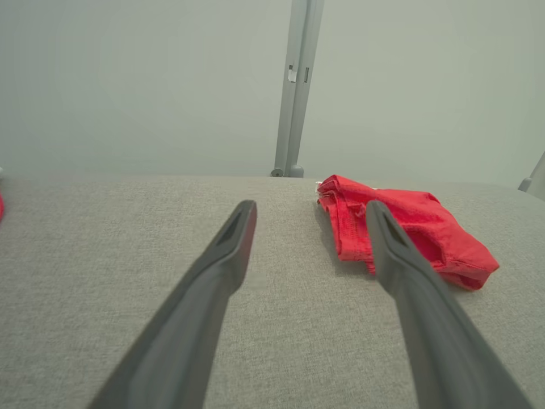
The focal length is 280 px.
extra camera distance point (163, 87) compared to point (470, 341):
57.4 centimetres
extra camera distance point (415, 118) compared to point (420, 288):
70.2 centimetres
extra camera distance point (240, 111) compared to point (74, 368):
49.5 centimetres
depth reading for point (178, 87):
63.2 centimetres
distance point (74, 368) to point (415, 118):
87.7 centimetres
